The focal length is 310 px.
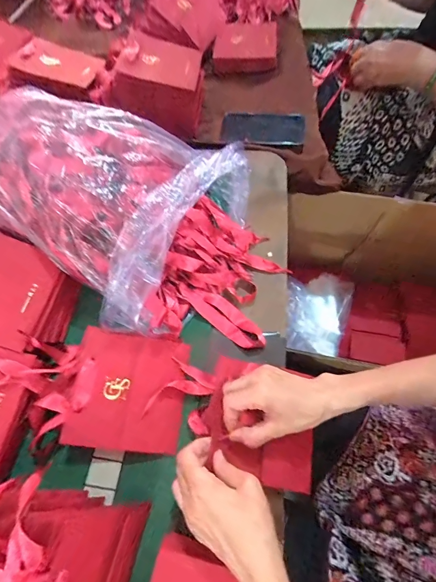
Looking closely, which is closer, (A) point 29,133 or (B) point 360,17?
(A) point 29,133

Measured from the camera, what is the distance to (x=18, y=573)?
240 mm

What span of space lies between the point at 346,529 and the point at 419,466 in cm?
13.1

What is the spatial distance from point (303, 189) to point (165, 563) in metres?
0.639

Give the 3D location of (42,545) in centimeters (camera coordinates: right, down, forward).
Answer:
(-14.5, 20.9, 25.7)

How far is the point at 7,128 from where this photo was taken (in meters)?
0.410

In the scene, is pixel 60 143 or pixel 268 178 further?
pixel 268 178

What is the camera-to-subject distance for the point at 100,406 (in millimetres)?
391

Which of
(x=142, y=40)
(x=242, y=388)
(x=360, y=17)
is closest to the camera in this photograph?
(x=242, y=388)

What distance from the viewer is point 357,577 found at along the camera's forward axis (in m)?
0.382

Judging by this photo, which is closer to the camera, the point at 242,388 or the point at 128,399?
the point at 242,388

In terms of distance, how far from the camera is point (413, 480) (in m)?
0.408

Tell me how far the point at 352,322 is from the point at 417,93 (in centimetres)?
53.6

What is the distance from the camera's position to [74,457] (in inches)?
15.79

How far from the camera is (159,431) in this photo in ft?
1.290

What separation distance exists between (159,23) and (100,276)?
0.619 metres

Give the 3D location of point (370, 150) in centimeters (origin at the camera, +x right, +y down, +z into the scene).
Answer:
(36.3, -33.4, 74.6)

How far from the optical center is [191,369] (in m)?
0.425

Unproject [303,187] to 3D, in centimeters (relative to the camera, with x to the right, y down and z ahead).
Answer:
(17.6, -21.5, 64.6)

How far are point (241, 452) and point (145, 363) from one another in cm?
16.5

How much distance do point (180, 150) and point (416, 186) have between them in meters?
0.684

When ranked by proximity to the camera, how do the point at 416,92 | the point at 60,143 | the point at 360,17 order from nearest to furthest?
the point at 60,143 < the point at 416,92 < the point at 360,17

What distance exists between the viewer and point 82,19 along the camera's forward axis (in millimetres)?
871
